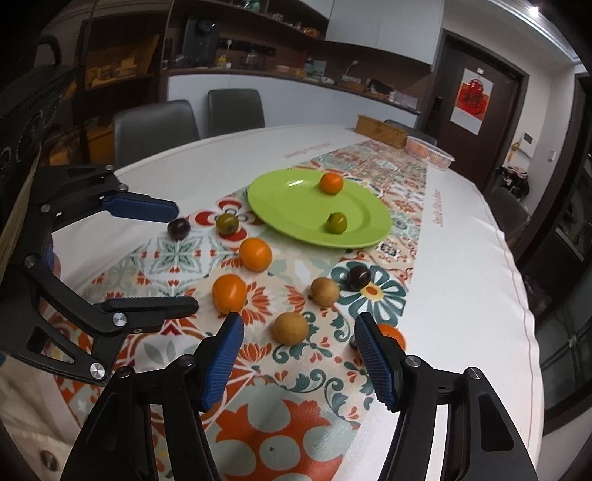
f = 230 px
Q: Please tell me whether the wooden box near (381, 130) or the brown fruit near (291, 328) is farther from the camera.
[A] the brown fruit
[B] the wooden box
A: [B] the wooden box
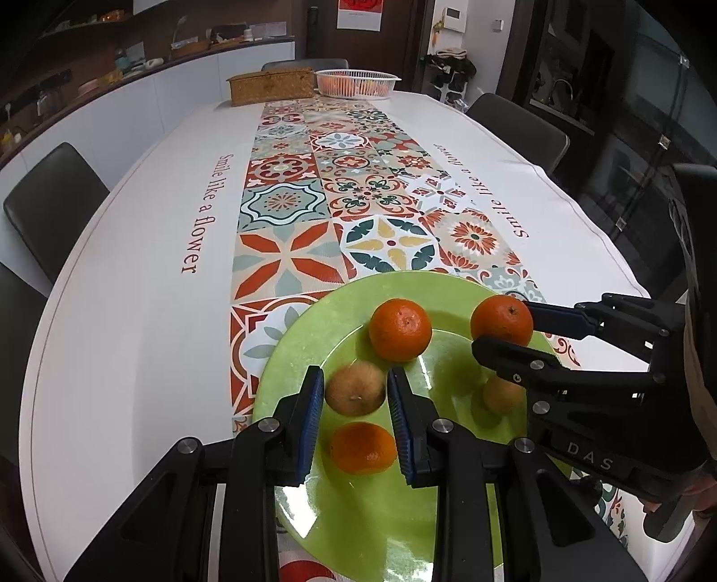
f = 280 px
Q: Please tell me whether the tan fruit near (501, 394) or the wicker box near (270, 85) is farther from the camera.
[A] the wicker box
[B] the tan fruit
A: [A] the wicker box
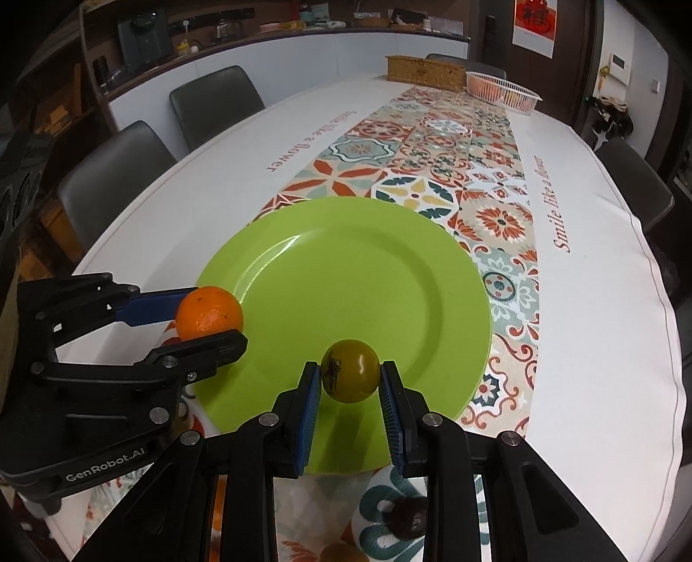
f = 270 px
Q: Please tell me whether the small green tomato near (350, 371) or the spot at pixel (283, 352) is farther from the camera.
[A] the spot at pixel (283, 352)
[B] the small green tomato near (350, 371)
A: [A] the spot at pixel (283, 352)
